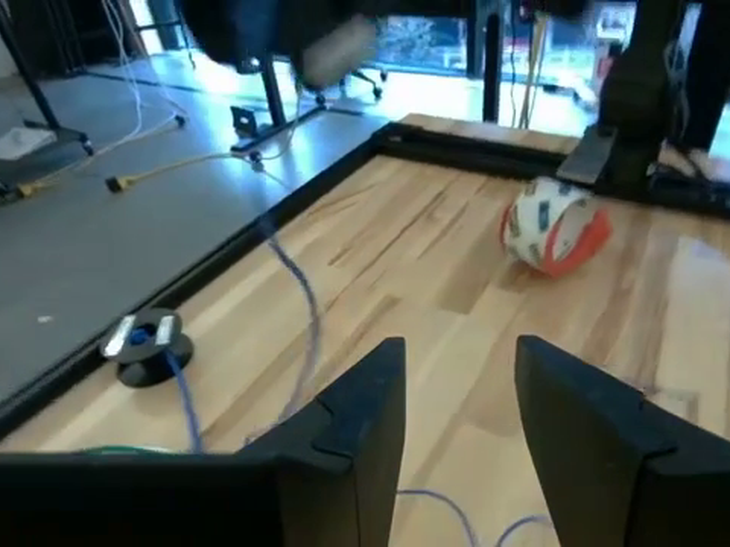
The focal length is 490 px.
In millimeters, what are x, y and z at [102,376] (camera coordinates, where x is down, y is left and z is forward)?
(93, 235, 459)

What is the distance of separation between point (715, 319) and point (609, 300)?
9.3 cm

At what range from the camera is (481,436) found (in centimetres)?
36.1

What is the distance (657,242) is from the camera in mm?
519

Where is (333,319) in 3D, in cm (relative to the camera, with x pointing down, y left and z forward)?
(4.5, 2.9, 48.4)

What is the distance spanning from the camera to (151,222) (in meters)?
2.40

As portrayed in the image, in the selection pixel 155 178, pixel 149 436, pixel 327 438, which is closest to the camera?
pixel 327 438

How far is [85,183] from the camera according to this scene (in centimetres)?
283.5

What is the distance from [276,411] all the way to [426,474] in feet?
0.44

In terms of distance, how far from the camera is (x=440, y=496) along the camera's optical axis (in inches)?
12.97

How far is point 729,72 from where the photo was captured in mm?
768

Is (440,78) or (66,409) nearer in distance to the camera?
(66,409)

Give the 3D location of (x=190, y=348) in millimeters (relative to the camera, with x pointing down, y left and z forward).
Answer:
(70, 160, 469)

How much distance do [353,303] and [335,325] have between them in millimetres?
35

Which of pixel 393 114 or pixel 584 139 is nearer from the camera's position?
pixel 584 139

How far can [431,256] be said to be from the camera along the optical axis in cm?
54.7

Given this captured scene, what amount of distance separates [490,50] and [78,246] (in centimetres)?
198.7

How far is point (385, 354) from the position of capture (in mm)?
94

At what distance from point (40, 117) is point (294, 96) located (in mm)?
1690

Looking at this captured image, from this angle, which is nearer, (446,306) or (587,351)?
(587,351)

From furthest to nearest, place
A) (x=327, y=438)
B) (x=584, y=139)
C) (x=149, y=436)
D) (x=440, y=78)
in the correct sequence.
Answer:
1. (x=440, y=78)
2. (x=584, y=139)
3. (x=149, y=436)
4. (x=327, y=438)

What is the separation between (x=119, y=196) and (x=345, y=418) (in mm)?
2912

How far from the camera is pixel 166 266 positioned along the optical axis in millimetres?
2098
